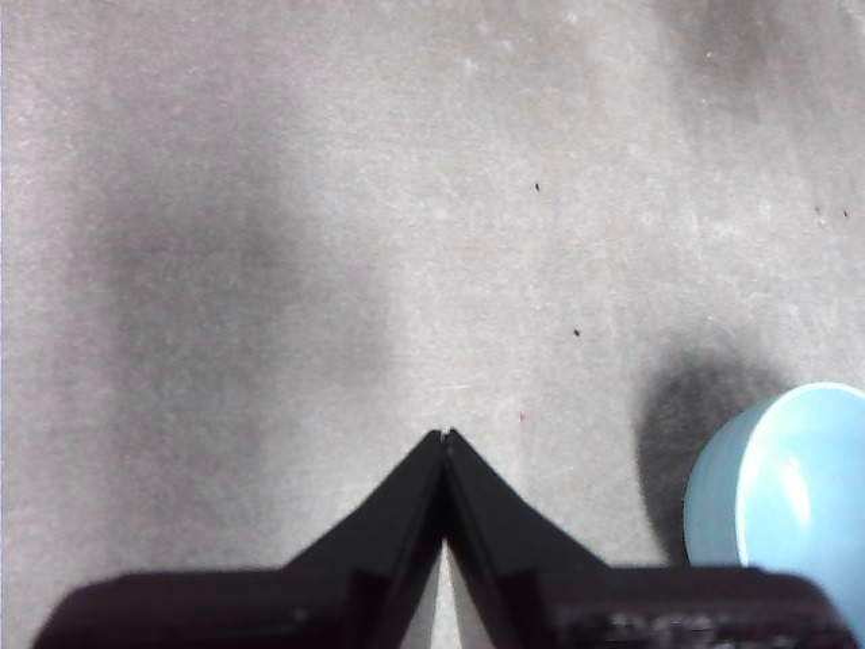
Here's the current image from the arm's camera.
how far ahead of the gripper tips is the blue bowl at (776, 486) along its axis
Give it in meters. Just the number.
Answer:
0.142
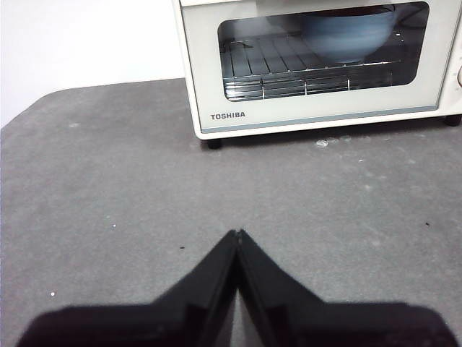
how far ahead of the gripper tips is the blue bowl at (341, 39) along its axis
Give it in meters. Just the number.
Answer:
0.278
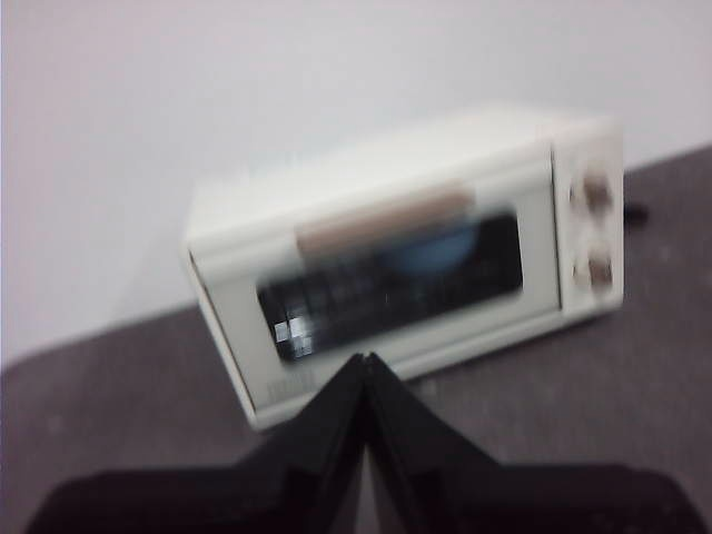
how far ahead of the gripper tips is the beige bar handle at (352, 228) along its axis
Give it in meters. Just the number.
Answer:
0.254
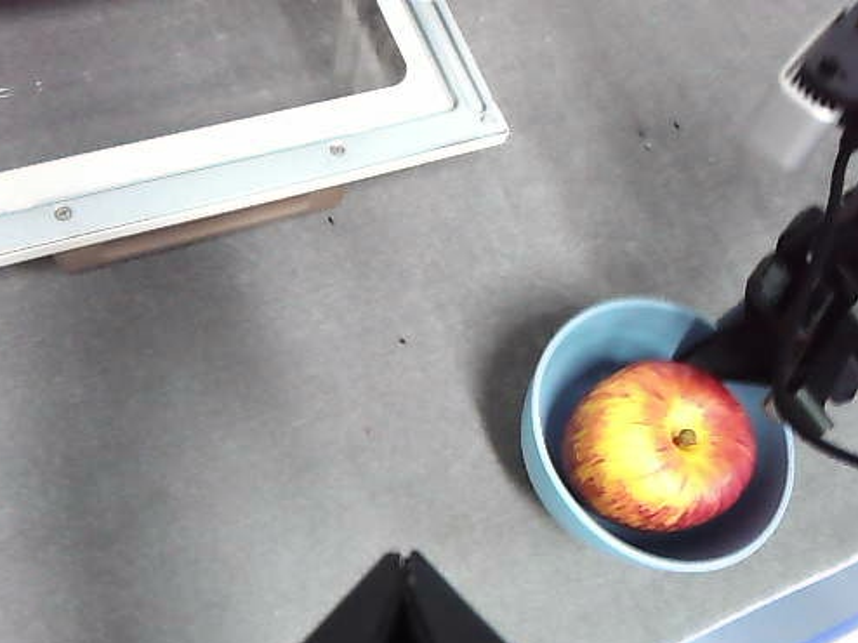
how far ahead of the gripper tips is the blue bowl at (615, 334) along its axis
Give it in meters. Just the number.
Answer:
0.231
